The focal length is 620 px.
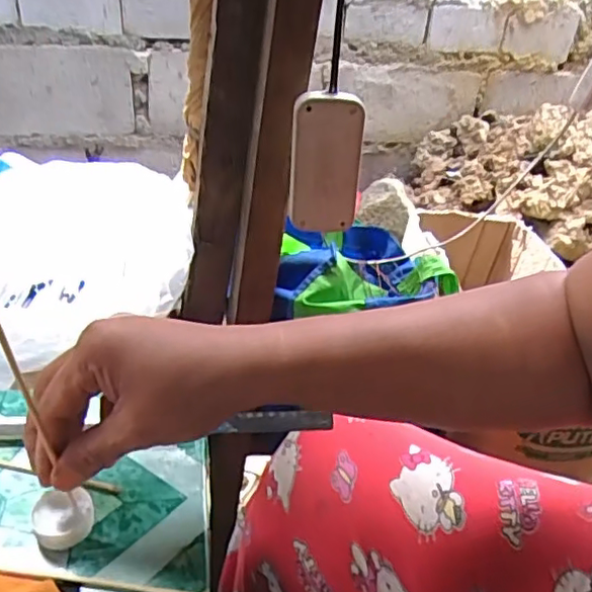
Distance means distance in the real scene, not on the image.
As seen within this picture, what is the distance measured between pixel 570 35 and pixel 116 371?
1.62m

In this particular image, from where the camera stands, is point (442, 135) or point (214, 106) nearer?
point (214, 106)

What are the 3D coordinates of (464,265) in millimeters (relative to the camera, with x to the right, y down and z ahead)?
(265, -48, 971)

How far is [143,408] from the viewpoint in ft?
0.93

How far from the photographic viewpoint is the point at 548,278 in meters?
0.38

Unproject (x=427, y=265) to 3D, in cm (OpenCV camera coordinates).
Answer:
(13.7, -3.2, 64.4)

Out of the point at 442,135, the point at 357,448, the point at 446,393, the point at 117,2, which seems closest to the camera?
the point at 446,393

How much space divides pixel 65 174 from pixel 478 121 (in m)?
1.16

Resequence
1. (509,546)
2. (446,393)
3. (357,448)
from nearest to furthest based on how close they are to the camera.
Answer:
(446,393)
(509,546)
(357,448)

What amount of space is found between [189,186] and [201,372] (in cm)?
53.6

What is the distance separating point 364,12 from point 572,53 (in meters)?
0.57

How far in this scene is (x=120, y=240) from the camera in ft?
2.39

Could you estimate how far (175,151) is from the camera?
1.45 metres

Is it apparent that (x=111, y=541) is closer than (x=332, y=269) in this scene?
Yes

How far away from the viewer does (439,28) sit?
143.7 cm

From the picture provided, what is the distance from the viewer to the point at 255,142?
562mm

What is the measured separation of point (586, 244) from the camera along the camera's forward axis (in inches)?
52.50

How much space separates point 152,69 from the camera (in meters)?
1.37

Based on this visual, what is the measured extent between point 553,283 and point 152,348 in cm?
24.3

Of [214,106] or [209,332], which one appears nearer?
[209,332]

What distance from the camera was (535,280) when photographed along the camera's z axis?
386mm

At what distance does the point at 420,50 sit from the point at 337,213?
3.483ft

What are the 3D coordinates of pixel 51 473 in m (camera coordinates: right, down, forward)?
(-0.121, 0.087, 0.309)
